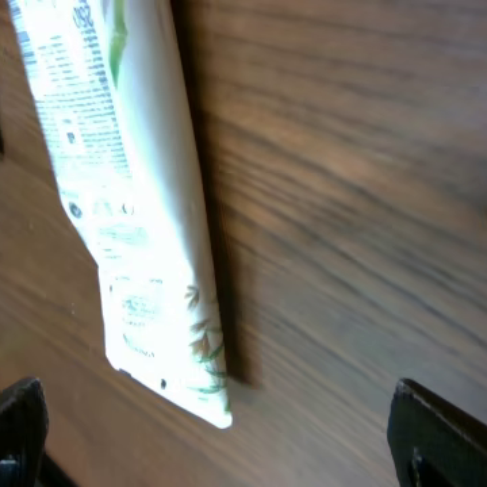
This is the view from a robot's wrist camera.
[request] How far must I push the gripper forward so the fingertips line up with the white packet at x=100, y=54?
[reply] About 0.079 m
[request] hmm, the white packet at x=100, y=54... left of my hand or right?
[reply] Left
